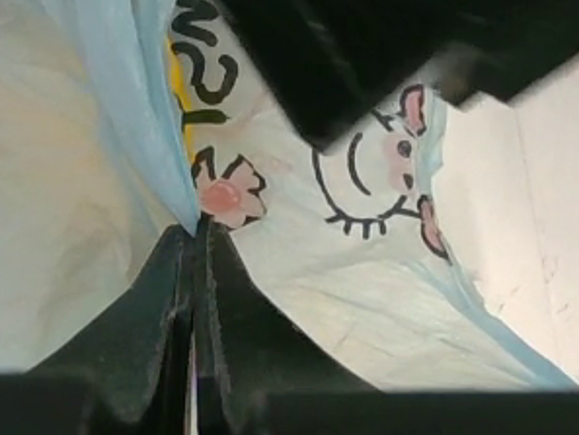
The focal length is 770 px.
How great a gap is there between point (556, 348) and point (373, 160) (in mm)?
160

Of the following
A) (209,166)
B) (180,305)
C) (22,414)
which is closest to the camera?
(22,414)

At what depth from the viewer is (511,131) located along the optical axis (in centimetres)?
37.7

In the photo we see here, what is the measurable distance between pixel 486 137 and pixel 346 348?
0.122 meters

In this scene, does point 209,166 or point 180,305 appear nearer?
point 180,305

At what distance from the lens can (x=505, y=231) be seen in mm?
386

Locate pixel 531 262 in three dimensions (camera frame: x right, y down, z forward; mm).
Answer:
(118, 21, 394)

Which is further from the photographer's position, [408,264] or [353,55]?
[408,264]

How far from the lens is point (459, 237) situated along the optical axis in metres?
0.379

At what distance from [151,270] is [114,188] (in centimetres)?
20.1

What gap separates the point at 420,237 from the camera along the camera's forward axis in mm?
336

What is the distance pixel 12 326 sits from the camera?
0.318 m

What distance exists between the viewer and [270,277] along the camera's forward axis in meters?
0.323

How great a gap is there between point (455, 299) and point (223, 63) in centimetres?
15.4

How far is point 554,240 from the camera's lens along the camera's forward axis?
39.6 centimetres

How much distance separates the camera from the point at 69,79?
0.972ft

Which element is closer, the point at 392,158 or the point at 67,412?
the point at 67,412

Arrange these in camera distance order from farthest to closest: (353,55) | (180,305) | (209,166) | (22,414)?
(209,166), (353,55), (180,305), (22,414)

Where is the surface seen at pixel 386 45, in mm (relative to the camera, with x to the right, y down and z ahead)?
(19, -34, 150)

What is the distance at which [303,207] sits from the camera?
320 millimetres

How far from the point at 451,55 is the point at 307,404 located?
123 mm

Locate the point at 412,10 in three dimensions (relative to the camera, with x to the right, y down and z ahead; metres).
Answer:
(0.023, -0.038, 0.142)

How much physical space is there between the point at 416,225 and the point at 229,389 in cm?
26.4
